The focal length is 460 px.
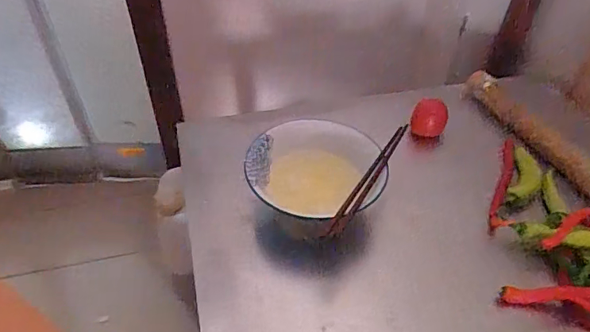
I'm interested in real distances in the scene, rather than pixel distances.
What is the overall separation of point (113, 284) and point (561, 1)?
4.233ft

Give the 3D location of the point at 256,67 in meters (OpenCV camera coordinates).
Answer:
(-0.100, -0.252, 1.185)

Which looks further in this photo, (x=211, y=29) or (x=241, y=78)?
(x=241, y=78)

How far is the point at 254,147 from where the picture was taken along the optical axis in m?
0.643

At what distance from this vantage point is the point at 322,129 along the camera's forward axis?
657 millimetres

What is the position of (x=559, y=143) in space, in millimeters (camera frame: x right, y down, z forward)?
(406, -35, 709)

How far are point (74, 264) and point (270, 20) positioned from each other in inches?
36.79

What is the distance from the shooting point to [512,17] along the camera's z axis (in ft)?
2.975

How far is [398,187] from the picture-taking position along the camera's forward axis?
700 millimetres

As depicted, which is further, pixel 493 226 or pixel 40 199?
pixel 40 199

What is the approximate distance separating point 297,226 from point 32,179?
1.259 meters

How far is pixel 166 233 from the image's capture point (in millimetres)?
1363

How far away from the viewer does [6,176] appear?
1.515 m

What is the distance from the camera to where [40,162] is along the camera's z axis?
150.0 centimetres

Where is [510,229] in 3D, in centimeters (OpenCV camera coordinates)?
(28.7, 8.4, 61.5)

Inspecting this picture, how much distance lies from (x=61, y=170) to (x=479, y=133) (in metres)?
1.323

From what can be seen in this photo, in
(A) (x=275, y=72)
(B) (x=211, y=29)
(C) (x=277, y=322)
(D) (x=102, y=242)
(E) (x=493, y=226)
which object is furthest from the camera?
(D) (x=102, y=242)

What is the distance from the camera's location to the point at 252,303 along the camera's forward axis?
21.82 inches

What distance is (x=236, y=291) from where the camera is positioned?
562 mm

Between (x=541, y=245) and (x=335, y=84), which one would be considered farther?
(x=335, y=84)

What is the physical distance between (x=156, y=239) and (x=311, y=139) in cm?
87.1

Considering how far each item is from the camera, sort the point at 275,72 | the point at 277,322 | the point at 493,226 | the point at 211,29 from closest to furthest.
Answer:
the point at 277,322 → the point at 493,226 → the point at 211,29 → the point at 275,72

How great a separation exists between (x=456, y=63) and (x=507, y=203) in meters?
0.532
